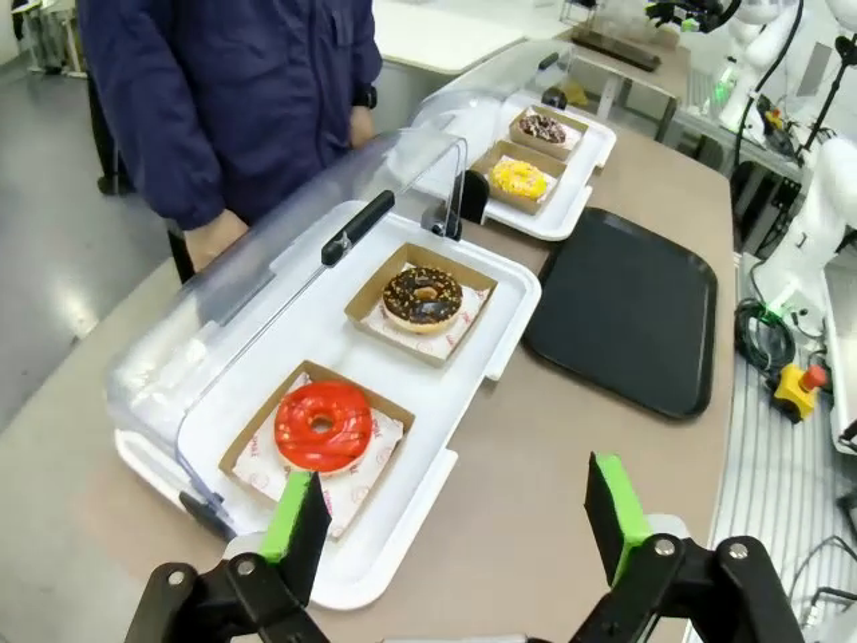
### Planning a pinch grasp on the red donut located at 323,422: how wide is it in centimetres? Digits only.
9.1

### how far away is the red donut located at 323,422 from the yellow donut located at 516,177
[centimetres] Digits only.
50.7

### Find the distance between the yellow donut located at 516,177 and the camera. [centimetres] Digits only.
73.9

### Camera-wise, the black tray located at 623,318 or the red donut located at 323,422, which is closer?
red donut

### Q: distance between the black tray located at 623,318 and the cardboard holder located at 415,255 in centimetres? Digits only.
29.2

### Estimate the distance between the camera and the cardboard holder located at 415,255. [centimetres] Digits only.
61.1

